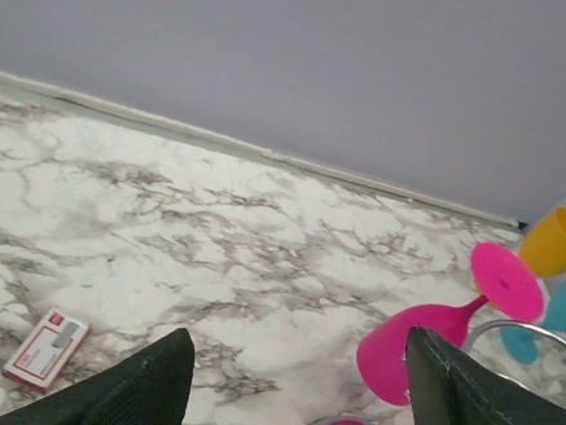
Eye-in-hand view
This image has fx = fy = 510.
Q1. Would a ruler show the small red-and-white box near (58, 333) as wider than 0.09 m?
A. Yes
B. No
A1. B.

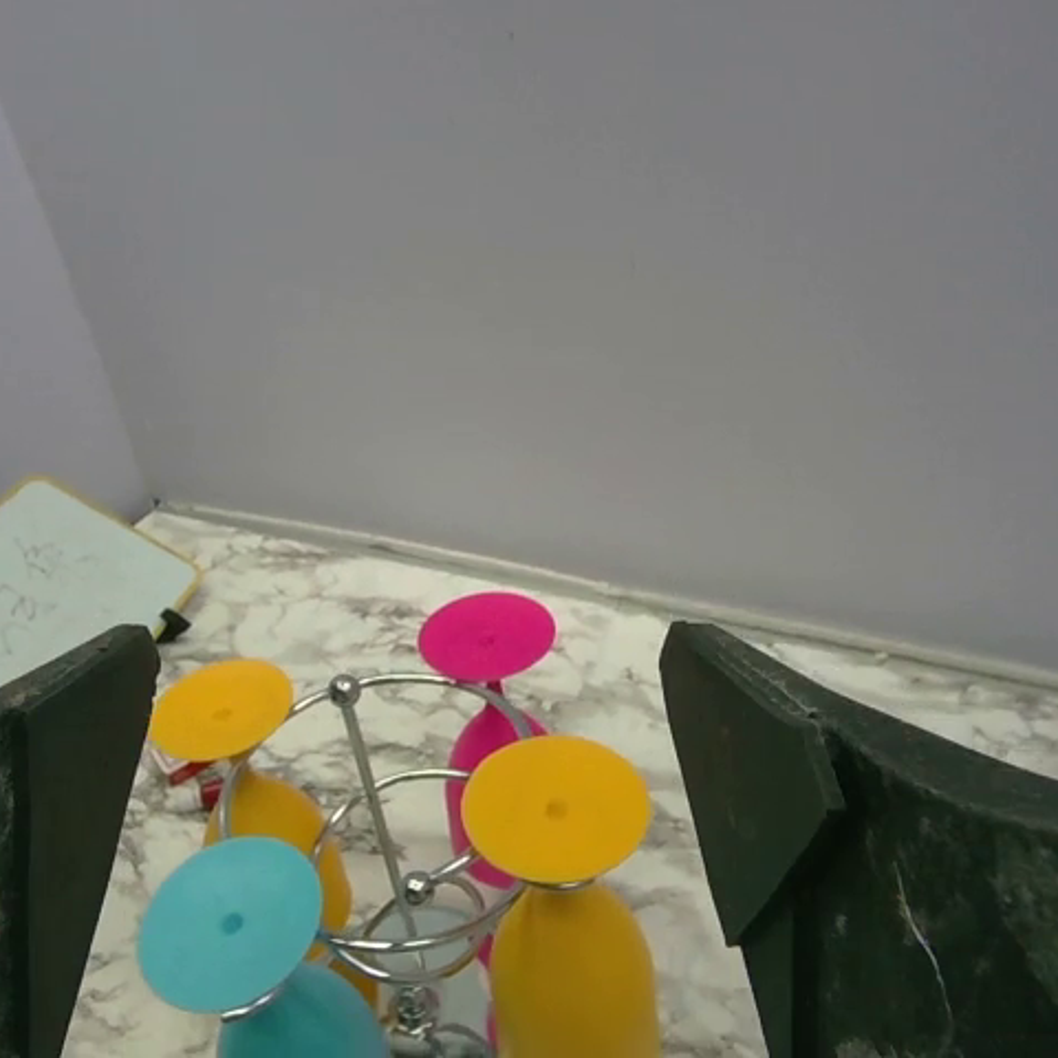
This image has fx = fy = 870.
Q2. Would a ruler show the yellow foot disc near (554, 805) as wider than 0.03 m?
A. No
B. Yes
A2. B.

